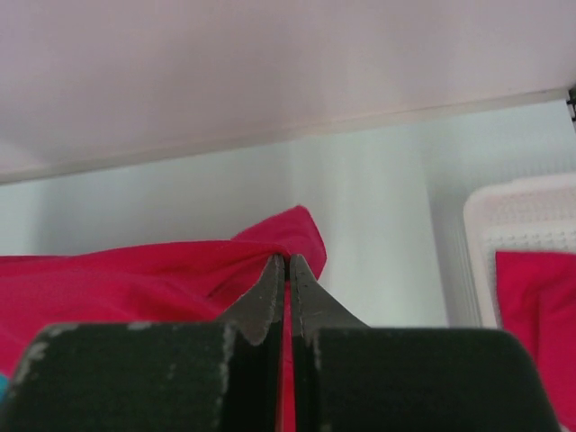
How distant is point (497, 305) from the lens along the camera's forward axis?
0.47 m

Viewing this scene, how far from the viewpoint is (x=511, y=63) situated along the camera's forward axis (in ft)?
1.62

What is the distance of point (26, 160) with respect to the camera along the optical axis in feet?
2.29

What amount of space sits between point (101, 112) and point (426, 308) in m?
0.58

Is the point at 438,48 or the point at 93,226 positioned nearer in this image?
the point at 438,48

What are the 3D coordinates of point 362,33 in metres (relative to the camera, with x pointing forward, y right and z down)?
(0.430, 0.086, -0.228)

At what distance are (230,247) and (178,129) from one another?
1.656 ft

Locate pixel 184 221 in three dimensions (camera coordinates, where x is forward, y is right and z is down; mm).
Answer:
(622, -189, 6)

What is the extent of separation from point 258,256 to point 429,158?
472mm

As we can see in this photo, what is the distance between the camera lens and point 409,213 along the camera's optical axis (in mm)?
544

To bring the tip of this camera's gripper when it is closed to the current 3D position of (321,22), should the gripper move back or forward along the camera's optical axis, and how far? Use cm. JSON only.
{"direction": "forward", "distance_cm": 26.1}

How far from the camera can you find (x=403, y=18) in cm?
41.1

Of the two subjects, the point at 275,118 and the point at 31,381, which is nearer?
the point at 31,381

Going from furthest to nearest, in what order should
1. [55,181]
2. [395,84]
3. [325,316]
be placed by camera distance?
1. [55,181]
2. [395,84]
3. [325,316]

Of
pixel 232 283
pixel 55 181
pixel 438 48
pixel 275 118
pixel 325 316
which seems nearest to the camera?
pixel 325 316

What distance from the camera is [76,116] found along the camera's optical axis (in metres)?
0.56

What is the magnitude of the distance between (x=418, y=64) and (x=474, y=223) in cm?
23.5

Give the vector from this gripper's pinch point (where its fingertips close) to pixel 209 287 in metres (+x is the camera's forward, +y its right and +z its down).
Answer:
(0.022, -0.039, 0.017)

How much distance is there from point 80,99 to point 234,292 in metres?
0.50

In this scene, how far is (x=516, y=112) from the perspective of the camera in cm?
55.0

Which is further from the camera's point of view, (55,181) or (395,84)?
(55,181)

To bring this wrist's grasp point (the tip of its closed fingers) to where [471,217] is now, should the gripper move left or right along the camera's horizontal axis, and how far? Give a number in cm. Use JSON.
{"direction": "right", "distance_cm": 21.9}

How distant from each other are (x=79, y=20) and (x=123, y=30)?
45mm

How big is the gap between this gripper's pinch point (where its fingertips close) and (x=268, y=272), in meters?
0.03

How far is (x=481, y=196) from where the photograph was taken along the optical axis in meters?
0.43

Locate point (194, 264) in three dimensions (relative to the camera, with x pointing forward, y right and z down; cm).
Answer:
(17.6, -4.9, 2.3)

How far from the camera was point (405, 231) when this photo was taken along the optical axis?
1.766 feet
